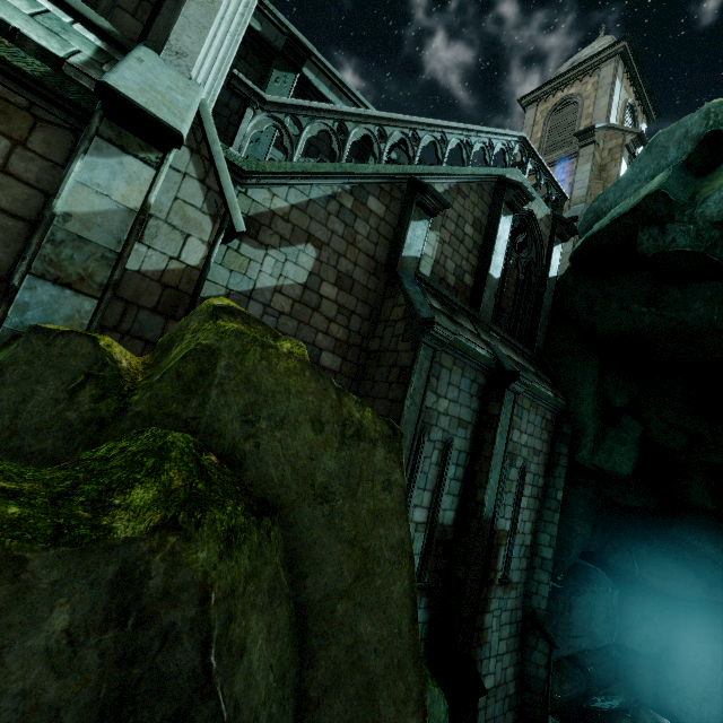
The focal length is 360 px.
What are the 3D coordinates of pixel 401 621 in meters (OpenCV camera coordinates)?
(0.26, 1.72, 2.39)

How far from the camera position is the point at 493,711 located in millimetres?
8844

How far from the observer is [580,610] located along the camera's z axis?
13531 millimetres

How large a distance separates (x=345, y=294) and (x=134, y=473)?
247 inches

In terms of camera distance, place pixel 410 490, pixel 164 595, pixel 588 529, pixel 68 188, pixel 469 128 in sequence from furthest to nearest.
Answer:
1. pixel 588 529
2. pixel 469 128
3. pixel 410 490
4. pixel 68 188
5. pixel 164 595

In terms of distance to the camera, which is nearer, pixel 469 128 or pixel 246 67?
pixel 246 67

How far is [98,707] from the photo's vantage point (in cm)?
121

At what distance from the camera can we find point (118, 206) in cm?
371

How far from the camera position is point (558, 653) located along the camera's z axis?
13234mm

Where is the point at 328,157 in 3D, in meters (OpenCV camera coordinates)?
(-0.94, -5.77, 10.23)

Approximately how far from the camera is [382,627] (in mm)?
2287

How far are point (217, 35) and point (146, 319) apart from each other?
4.14 meters

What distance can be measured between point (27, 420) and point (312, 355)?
195 inches

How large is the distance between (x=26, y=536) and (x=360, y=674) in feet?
6.25

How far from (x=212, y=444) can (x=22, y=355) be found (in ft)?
5.66

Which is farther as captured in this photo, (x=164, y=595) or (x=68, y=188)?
(x=68, y=188)

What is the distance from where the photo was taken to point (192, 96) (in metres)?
4.52

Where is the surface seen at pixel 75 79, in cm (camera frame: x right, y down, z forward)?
(-283, -279, 358)

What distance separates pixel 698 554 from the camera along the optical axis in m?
12.9

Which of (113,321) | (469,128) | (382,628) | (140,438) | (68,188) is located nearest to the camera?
(140,438)

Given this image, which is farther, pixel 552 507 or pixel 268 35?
pixel 552 507

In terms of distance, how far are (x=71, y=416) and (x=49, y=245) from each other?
209cm

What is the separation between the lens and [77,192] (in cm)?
351
